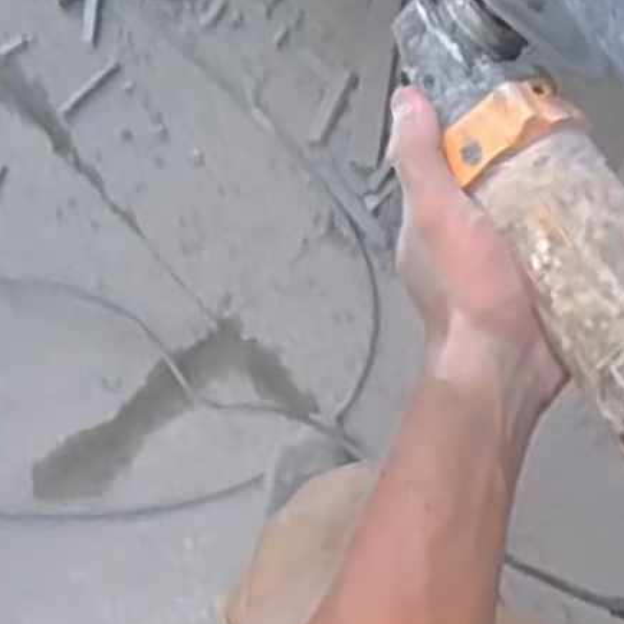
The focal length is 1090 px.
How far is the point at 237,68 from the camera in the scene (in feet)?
4.106

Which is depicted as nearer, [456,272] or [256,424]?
[456,272]

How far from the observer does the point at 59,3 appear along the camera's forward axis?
126.4 cm

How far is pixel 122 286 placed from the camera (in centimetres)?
123.1

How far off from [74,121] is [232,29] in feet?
0.690

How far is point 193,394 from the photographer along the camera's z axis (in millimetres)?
1174

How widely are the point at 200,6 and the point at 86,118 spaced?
0.186 m

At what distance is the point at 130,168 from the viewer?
124.5cm

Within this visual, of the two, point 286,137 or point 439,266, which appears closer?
point 439,266

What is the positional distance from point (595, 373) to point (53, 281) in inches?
35.54

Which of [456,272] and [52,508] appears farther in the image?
[52,508]

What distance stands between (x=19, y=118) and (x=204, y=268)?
272mm

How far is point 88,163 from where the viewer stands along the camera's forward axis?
4.087 feet

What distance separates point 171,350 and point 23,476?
0.673 ft

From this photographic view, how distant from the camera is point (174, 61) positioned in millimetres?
1249

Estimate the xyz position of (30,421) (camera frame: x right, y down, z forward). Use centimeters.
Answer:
(-30.4, 11.8, 121.5)

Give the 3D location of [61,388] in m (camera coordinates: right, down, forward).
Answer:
(-0.273, 0.083, 1.219)

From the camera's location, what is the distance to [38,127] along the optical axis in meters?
1.253

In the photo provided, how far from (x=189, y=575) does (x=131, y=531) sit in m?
0.078

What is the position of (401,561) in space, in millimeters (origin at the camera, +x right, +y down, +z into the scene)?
(31, 86, 381)

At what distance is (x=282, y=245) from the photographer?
1.240 metres
